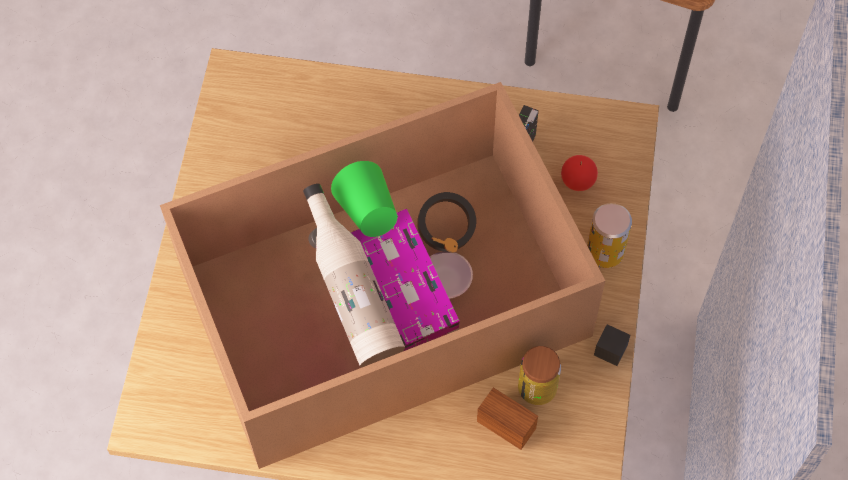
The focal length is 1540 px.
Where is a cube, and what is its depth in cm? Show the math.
Location: (612, 345)
Endpoints: (604, 359), (619, 330)
Size in pixels = sqrt((619 - 604)^2 + (359 - 330)^2) = 33 px
True size ≈ 5.5 cm
Distance from the camera = focal length * true size / size in pixels = 1540 * 5.5 / 33 = 256.7 cm
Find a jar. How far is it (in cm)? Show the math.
Location: (539, 375)
Endpoints: (520, 373), (559, 377)
Size in pixels = sqrt((559 - 520)^2 + (377 - 373)^2) = 39 px
True size ≈ 6.2 cm
Distance from the camera = focal length * true size / size in pixels = 1540 * 6.2 / 39 = 244.8 cm
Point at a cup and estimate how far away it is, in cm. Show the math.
Location: (365, 197)
Endpoints: (344, 167), (392, 227)
Size in pixels = sqrt((392 - 344)^2 + (227 - 167)^2) = 77 px
True size ≈ 12.6 cm
Distance from the camera = focal length * true size / size in pixels = 1540 * 12.6 / 77 = 252.0 cm
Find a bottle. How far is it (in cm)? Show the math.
Location: (352, 285)
Endpoints: (310, 185), (383, 358)
Size in pixels = sqrt((383 - 310)^2 + (358 - 185)^2) = 188 px
True size ≈ 30.8 cm
Distance from the camera = focal length * true size / size in pixels = 1540 * 30.8 / 188 = 252.3 cm
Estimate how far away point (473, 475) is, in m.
2.490
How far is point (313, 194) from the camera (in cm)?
245.5
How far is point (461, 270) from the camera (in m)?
2.642
